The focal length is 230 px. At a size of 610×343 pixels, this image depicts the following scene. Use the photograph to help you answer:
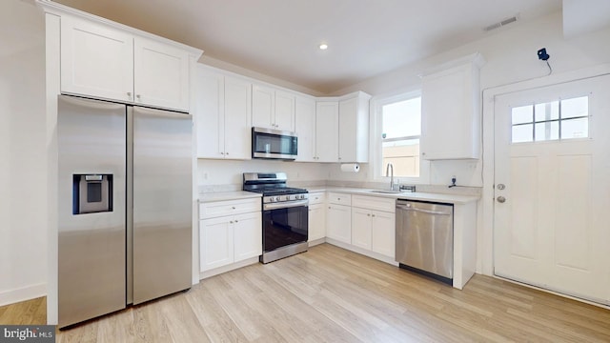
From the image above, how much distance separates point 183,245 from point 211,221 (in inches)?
15.3

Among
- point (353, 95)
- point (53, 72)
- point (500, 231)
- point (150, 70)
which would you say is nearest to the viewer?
point (53, 72)

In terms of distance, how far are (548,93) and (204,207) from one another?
3.83 metres

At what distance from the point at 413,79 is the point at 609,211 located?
2.47m

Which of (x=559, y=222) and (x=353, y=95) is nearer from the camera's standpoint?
(x=559, y=222)

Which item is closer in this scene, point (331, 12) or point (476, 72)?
point (331, 12)

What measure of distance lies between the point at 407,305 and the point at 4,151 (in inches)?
158

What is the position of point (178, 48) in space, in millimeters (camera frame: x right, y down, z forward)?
(-1299, -1270, 2414)

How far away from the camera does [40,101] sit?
7.63ft

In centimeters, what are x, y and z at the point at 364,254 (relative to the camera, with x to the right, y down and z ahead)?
(87, 122, 343)

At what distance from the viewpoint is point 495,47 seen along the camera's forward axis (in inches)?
107

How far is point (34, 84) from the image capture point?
2297mm

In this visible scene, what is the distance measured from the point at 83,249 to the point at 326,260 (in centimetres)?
254

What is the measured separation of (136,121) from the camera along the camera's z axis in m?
2.11

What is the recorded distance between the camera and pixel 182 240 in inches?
93.0

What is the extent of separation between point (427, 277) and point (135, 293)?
302 cm

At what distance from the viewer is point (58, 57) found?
73.1 inches

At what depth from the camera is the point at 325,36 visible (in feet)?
9.14

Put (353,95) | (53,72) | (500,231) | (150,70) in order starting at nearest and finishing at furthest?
(53,72)
(150,70)
(500,231)
(353,95)

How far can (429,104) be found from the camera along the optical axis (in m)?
3.01

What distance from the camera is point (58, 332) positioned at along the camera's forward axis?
5.94 feet

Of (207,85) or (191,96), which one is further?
(207,85)

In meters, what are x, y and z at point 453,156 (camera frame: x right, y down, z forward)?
(1.78, -0.18, 2.82)
